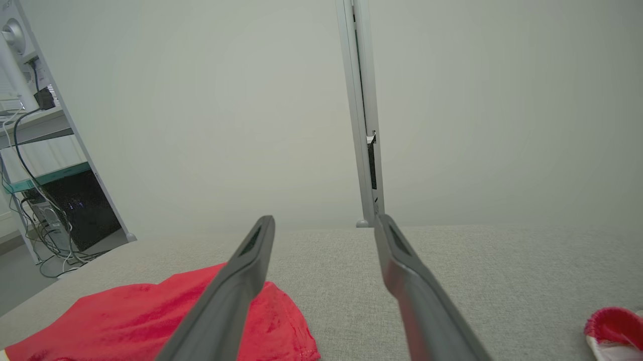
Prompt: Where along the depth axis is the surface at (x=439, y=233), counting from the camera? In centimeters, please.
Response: Around 40.0 centimeters.

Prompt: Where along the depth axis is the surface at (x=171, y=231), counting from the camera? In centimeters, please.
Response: Around 93.0 centimeters.

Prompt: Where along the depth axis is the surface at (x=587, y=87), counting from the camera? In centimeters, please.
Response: Around 50.0 centimeters.

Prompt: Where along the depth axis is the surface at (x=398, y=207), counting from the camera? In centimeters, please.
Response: Around 70.7 centimeters.

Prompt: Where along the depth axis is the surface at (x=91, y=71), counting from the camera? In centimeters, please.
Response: Around 76.2 centimeters.

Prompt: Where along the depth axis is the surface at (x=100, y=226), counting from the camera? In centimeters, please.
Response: Around 163.6 centimeters.

